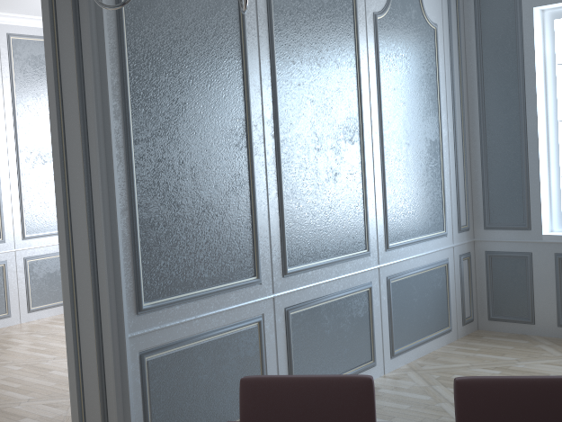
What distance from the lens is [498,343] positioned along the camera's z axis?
5.52 m

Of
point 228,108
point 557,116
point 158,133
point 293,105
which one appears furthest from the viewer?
point 557,116

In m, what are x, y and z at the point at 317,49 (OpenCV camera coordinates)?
(0.20, -0.88, 4.34)

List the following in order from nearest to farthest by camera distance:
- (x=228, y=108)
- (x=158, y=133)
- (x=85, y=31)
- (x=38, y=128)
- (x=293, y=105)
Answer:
1. (x=85, y=31)
2. (x=158, y=133)
3. (x=228, y=108)
4. (x=293, y=105)
5. (x=38, y=128)

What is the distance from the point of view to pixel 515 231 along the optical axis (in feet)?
18.7

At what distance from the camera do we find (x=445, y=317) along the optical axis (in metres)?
5.53

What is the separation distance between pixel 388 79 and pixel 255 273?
1.70 meters

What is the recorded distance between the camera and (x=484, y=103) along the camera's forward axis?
226 inches

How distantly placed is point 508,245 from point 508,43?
1.41 meters

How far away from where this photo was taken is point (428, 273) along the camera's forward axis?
5338 mm

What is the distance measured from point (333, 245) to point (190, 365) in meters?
1.24

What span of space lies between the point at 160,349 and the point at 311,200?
1295 mm

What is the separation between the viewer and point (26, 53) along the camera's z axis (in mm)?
7070

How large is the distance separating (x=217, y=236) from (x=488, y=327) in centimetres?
293

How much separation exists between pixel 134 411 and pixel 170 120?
4.09 feet

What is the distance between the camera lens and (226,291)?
12.3 feet

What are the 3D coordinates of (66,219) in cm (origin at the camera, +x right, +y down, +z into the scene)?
(-90, 4, 331)

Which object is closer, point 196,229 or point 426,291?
point 196,229

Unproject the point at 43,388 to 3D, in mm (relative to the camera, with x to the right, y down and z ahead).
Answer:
(-1486, 1109, 4933)

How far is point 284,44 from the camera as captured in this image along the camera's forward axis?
13.5 ft

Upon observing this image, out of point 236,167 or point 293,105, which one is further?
point 293,105

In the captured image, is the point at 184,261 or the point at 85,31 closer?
the point at 85,31

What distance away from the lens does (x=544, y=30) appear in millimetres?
5620
